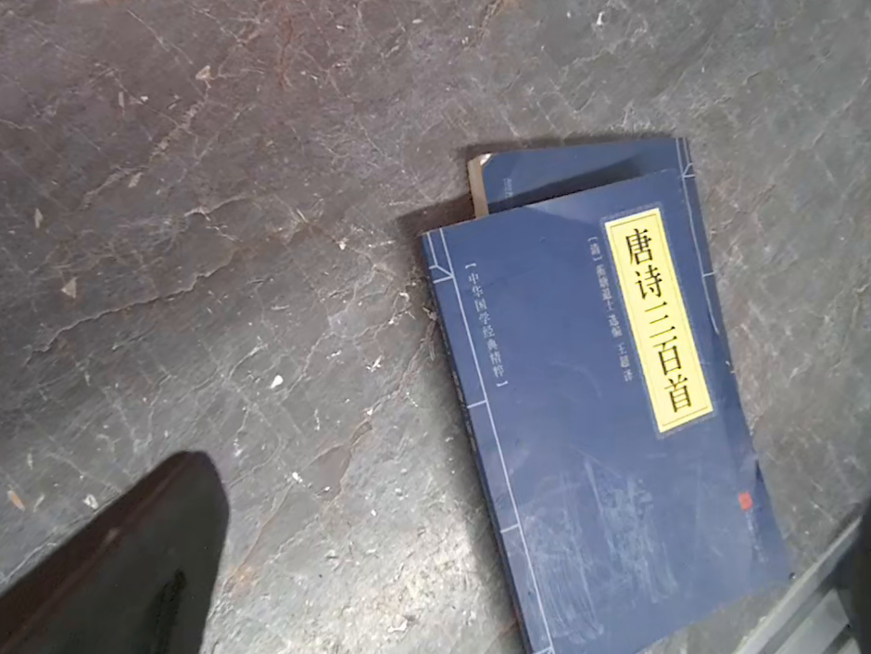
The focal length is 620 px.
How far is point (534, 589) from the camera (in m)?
0.259
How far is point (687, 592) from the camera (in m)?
0.285
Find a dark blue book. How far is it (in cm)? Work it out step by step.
Location: (579, 321)
Edge pixels: (552, 198), (664, 636)
Size in the image = √((664 − 552)² + (636 − 198)²) = 452 px
True size ≈ 19.0 cm
Depth = focal length × true size ÷ size in the image = 620 × 19.0 ÷ 452 = 26.1 cm
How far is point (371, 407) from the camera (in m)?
0.263
